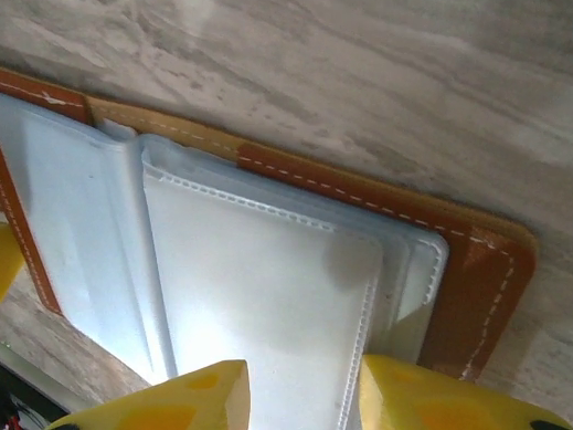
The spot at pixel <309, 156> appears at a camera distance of 84mm.
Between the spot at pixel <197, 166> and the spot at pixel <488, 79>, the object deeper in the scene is the spot at pixel <197, 166>.
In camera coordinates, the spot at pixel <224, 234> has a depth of 97mm.
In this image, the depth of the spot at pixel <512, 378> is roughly 85mm.
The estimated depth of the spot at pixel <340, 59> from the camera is 71mm.
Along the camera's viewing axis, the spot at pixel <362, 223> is 78mm out.
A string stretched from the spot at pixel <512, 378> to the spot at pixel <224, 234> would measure 67mm.
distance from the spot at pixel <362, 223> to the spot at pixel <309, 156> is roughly 17mm
